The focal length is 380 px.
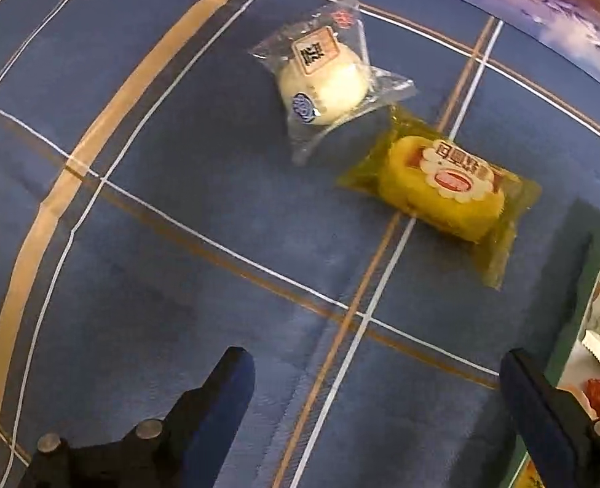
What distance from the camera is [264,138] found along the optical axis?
0.797ft

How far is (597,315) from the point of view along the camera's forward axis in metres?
0.187

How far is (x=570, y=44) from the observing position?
243 mm

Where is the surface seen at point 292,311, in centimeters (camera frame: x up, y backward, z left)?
(-3.8, -21.5, 0.5)

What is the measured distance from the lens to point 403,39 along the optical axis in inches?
10.36

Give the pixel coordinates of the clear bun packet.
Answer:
(324, 79)

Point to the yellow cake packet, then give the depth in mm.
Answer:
(440,189), 186 mm

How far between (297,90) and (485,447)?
0.813ft

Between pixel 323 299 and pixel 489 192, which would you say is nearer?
pixel 489 192

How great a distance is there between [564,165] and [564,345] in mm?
140

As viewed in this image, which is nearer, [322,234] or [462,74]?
[322,234]

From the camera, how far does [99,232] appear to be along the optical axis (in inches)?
9.13

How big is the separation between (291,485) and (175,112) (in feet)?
0.839

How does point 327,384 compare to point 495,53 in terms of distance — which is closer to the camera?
point 327,384

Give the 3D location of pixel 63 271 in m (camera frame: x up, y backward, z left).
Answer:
(-0.017, -0.227, 0.168)

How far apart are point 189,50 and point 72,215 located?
15.3 cm

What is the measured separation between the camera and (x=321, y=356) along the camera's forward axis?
0.208 m

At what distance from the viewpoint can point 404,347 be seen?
207 mm

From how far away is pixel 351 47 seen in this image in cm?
20.9
